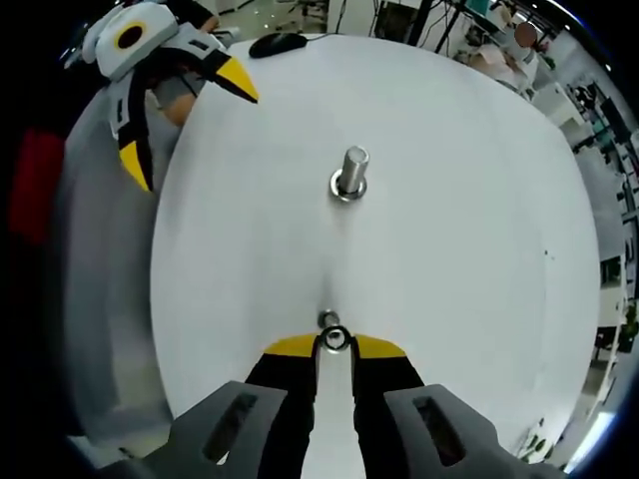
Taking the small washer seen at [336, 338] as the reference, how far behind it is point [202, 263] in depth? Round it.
0.06 m

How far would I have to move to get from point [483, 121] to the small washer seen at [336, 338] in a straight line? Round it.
0.42 m

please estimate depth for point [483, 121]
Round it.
0.26 m

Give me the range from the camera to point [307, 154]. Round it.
0.22 m

